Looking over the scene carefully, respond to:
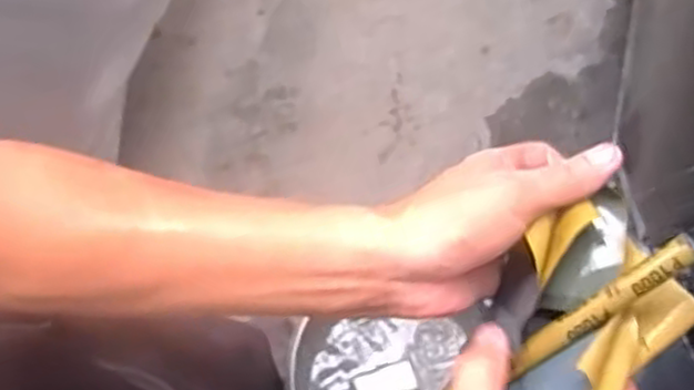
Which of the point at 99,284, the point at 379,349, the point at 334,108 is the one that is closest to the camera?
the point at 99,284

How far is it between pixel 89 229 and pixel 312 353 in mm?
884

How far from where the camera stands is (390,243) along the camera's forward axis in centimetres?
38.3

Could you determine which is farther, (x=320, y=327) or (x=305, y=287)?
(x=320, y=327)

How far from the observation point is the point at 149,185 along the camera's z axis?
39.3cm

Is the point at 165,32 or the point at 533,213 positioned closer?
the point at 533,213

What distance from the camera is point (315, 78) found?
1.534m

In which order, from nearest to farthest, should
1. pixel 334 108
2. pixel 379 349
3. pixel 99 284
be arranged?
pixel 99 284 → pixel 379 349 → pixel 334 108

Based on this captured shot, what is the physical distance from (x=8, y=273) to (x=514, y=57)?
131.5cm

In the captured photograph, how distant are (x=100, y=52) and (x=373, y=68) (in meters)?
0.611

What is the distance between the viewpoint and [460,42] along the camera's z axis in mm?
1557

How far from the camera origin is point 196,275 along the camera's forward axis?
15.15 inches

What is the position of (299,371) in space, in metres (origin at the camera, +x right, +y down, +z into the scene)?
(-0.074, 0.276, 1.228)

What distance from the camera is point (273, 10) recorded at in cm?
157.8

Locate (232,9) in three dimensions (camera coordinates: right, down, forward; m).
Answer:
(-0.227, -0.368, 1.581)

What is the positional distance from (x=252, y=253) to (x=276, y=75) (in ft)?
3.868

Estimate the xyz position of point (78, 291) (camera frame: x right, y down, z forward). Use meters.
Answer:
(-0.129, 0.047, 0.381)

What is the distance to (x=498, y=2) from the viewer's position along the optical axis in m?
1.574

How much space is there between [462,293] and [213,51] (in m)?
1.223

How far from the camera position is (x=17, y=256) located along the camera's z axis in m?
0.367

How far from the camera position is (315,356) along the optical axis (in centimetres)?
122.6

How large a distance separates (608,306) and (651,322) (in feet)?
0.123
